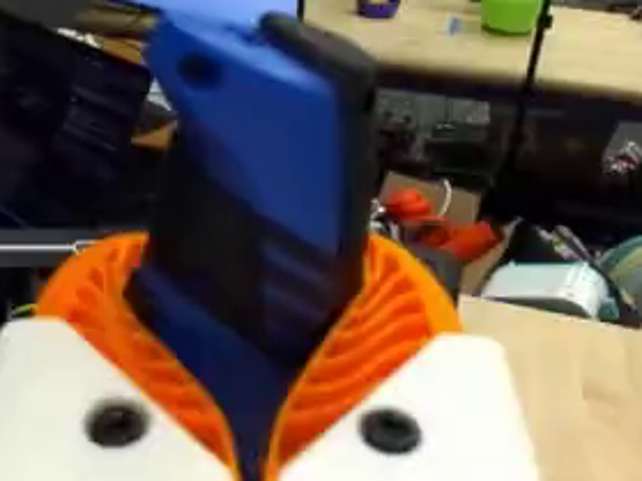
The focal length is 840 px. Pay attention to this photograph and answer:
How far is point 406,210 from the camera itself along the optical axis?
1136mm

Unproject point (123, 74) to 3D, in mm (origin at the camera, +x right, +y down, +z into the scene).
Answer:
(-180, -151, 746)

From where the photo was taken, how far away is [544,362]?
2.670 ft

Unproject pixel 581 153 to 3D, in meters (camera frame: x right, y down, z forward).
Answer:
(0.693, -0.240, 2.358)

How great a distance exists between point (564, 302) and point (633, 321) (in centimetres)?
12.5

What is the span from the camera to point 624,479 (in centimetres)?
68.6

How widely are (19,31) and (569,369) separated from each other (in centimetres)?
63.7

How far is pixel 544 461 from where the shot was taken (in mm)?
690

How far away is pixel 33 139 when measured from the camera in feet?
2.680

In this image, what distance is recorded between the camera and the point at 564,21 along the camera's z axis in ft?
8.350

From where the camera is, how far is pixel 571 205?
2.171 meters

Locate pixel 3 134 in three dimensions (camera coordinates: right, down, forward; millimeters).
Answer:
(-332, -111, 847)

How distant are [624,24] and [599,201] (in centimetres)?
71.4

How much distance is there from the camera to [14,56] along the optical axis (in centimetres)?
84.7

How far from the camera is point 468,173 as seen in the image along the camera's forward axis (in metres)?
2.576
